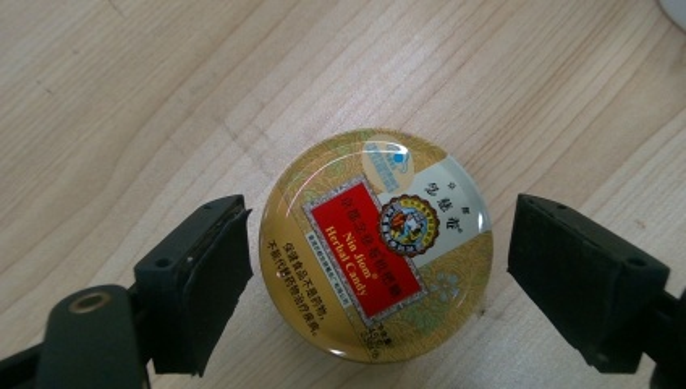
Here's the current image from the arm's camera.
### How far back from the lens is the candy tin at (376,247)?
Around 0.099 metres.

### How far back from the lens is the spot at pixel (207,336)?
Around 0.071 metres.

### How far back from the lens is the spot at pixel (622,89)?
Around 0.129 metres.

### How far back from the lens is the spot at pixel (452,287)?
Around 0.098 metres.

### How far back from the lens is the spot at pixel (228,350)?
Around 0.131 metres.

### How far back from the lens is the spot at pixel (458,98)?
Around 0.132 metres.

